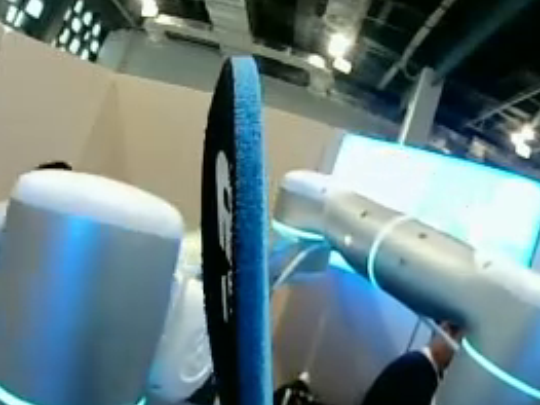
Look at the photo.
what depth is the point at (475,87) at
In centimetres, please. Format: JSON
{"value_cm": 550}

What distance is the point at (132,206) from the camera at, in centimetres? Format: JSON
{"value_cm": 19}

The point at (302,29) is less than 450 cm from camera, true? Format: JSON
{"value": false}

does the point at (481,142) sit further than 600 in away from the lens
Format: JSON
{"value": false}

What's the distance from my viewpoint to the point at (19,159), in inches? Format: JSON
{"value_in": 94}

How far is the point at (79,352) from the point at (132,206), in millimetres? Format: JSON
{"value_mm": 72}

